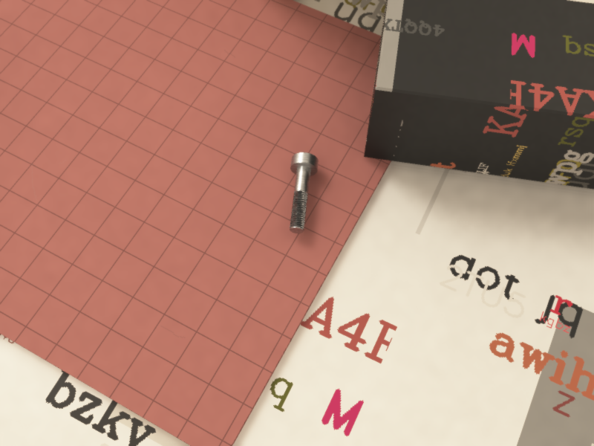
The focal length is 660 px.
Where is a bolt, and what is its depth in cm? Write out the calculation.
Position in the image: (303, 174)
Opposite edges: (296, 233), (305, 152)
Size in pixels = √((305 − 296)² + (233 − 152)²) = 81 px
True size ≈ 3.5 cm
Distance from the camera = focal length × true size / size in pixels = 660 × 3.5 / 81 = 28.5 cm
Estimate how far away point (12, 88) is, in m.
0.303
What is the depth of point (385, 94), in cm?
24.5
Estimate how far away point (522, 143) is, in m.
0.258
